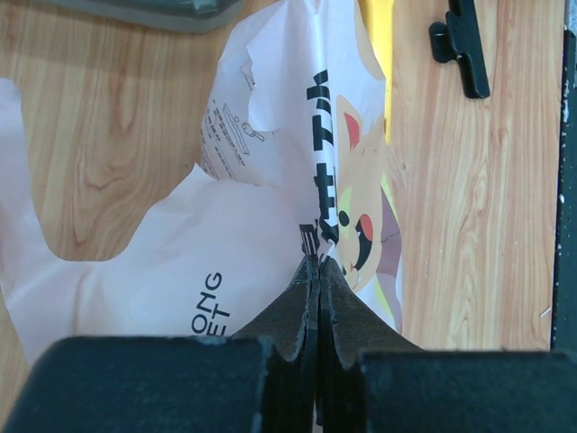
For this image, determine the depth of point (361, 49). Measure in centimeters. Roughly 16.8 centimeters from the viewpoint.
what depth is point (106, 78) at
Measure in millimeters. 293 millimeters, roughly.
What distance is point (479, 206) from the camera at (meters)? 0.313 meters or so.
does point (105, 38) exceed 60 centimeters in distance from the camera no
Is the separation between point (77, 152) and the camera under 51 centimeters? yes
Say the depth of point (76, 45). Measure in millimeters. That's 293 millimeters.
